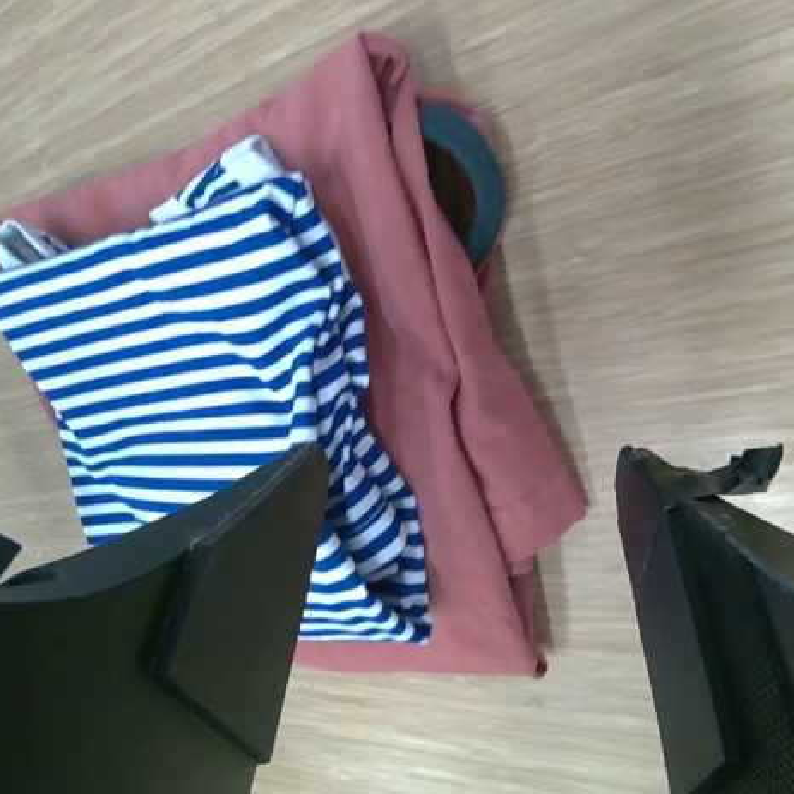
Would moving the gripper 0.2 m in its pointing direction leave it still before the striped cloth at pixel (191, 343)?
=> No.
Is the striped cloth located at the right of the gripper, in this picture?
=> No.
